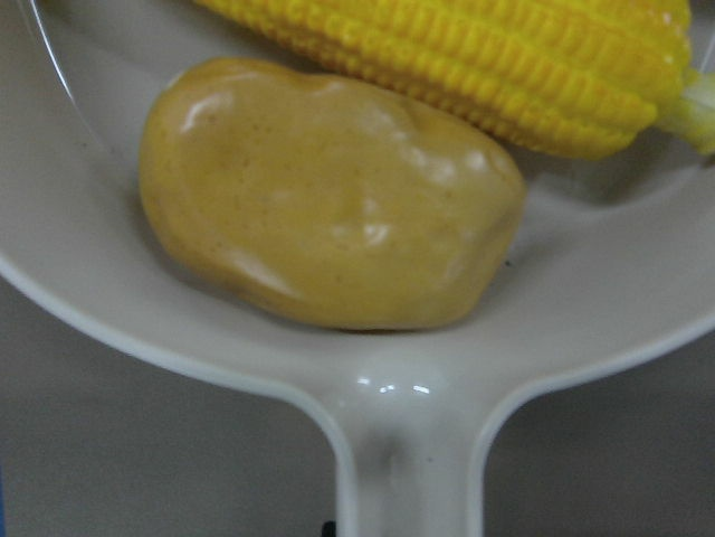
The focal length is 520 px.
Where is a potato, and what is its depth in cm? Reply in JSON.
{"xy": [343, 204], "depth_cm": 11.6}
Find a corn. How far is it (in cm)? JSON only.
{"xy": [560, 77], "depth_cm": 11.2}
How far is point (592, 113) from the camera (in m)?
0.117
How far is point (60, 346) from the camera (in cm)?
16.3
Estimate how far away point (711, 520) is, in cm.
19.2
